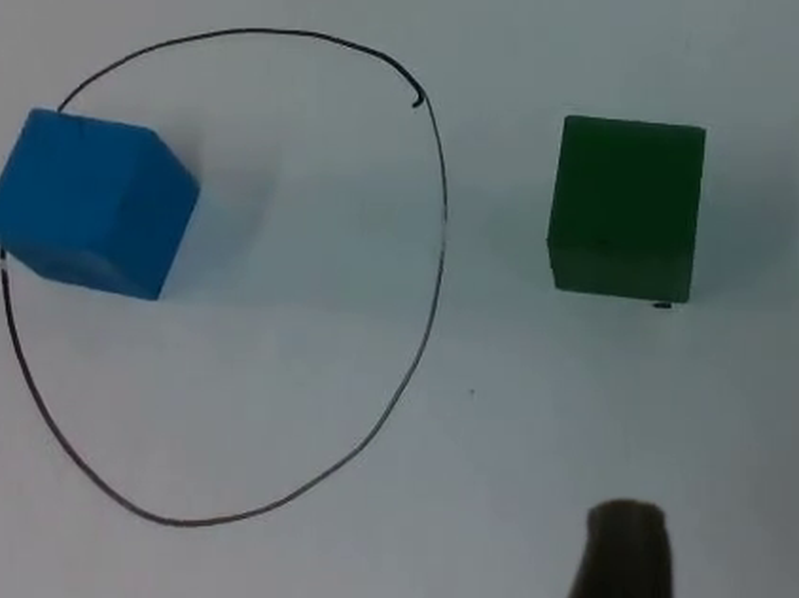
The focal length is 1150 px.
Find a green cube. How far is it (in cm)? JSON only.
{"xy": [625, 207], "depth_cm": 38.4}
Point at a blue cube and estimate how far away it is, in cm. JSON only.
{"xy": [88, 203], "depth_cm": 40.4}
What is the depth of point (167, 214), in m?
0.44
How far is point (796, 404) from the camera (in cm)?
40.5
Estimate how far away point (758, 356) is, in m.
0.41
